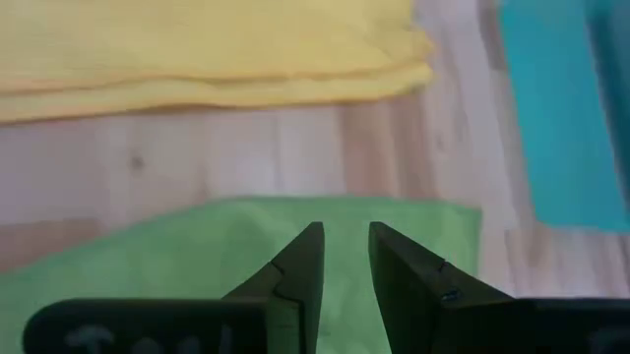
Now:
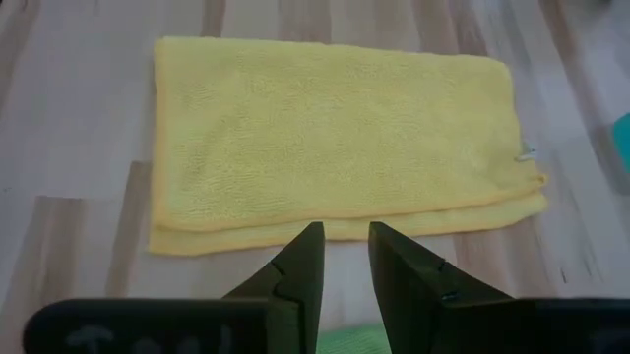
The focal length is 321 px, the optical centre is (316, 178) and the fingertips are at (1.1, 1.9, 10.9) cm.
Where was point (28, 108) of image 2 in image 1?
out of view
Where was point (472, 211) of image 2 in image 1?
[355, 80]
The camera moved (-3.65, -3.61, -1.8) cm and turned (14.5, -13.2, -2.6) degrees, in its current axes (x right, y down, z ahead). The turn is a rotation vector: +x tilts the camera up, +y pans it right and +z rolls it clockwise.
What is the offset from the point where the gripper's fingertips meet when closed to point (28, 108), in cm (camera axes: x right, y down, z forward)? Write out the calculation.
Same point in image 1: out of view, so can't triangulate
Depth by eye: about 19.6 cm
Right of the camera: about -17.9 cm
Down from the camera: about -4.3 cm
Offset = (right, down, depth) - fingertips = (-17.9, -4.3, 19.6) - (1.1, 1.9, 10.9) = (-19.0, -6.2, 8.7) cm
If I closed now, would that point be between the fingertips? no
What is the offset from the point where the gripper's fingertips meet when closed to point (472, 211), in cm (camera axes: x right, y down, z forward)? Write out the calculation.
Same point in image 1: (355, 80)
Lens distortion: small
Without the rotation = (355, 80) rotated by (-14.5, 13.2, 2.6) degrees = (433, 165)
Parallax in y = 165 - 211 = -46 px
Pixels from centre = 165 - 178 = -13 px
Depth = (focal length * move down - pixels from centre * move ahead) / parallax = (321 * (-3.61) - (-13) * (-1.8)) / (-46) = (-1158.81 - 23.4) / (-46) = -1182.21 / (-46) = 25.7 cm
Right of the camera = (x - centre x) * depth / focal length = (472 - 316) * 25.7 / 321 = 12.5 cm
Down from the camera = (y - centre y) * depth / focal length = (211 - 178) * 25.7 / 321 = 2.6 cm
Offset = (right, down, depth) - fingertips = (12.5, 2.6, 25.7) - (1.1, 1.9, 10.9) = (11.4, 0.7, 14.8) cm
If I closed now, would that point be between the fingertips? no
